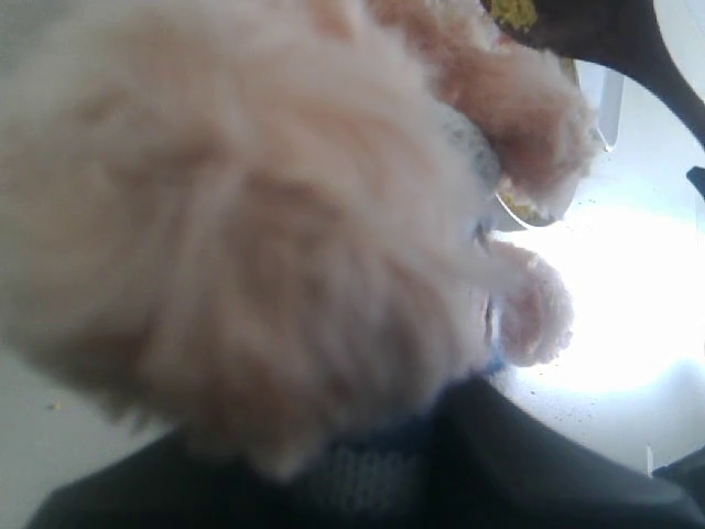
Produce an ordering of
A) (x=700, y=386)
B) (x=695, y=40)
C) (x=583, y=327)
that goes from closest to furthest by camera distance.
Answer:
(x=583, y=327), (x=700, y=386), (x=695, y=40)

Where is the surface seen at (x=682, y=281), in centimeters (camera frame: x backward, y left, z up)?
(-71.7, -43.4, -5.4)

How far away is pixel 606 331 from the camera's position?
19.89 inches

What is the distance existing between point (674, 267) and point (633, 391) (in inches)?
9.18

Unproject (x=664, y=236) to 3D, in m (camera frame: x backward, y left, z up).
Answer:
(-0.677, -0.389, 0.005)

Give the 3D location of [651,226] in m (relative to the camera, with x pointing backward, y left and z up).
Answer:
(-0.643, -0.353, 0.016)

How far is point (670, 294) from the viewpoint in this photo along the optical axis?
2.191 feet

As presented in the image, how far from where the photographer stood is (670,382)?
632mm

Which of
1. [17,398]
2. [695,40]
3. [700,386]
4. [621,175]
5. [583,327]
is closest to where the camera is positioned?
[17,398]

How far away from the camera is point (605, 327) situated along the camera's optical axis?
19.84 inches

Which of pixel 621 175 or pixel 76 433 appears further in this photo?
pixel 621 175

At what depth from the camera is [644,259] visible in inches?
24.11

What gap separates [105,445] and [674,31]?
95.8cm

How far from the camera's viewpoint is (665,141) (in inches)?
28.65

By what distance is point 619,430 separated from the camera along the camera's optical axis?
1.655 feet

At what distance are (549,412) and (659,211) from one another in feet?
1.272

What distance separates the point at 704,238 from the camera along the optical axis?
32.72 inches

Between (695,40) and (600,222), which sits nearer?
(600,222)

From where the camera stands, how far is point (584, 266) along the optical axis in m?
0.484

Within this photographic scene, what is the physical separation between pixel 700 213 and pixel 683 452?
0.371 meters

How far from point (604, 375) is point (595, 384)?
2.2 cm

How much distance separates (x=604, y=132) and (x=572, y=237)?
15.0cm

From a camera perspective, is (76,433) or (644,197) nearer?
(76,433)
